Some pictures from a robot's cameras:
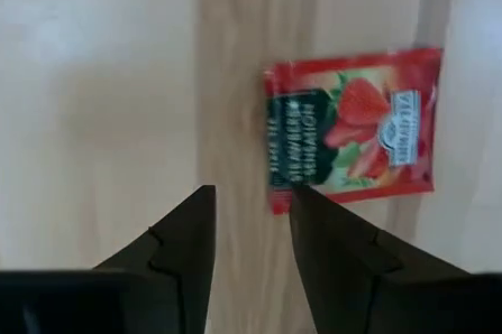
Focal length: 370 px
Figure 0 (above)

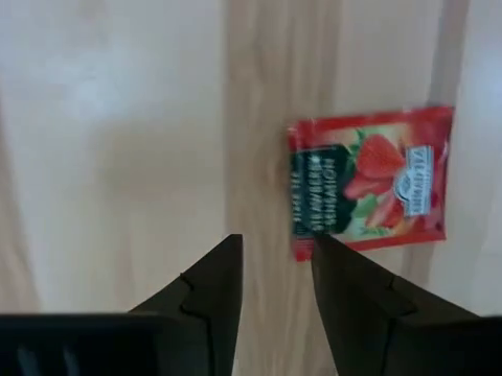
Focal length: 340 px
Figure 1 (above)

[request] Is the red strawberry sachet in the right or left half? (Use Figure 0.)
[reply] right
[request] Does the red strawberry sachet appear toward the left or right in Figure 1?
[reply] right
